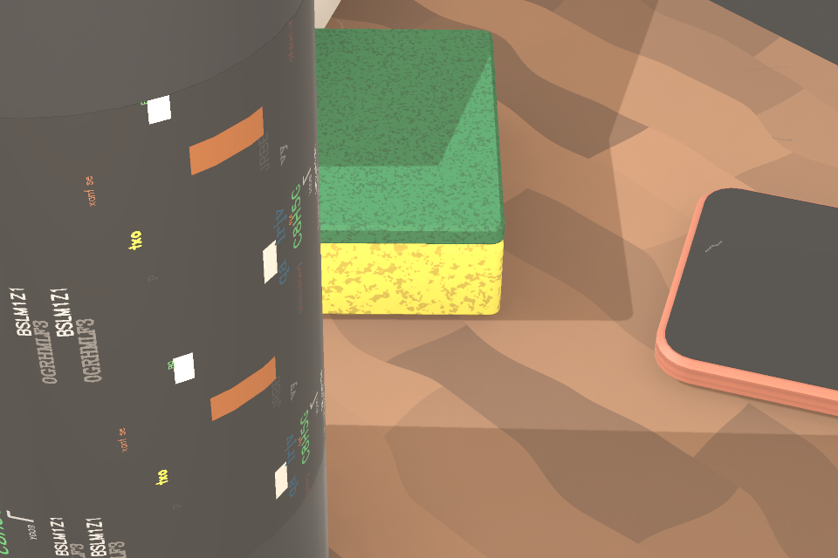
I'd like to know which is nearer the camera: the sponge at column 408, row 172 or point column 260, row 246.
point column 260, row 246

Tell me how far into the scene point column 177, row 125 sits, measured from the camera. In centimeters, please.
29.0 centimetres

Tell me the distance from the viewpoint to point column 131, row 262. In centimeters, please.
30.3 centimetres

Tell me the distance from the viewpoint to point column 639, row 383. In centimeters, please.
46.1 centimetres

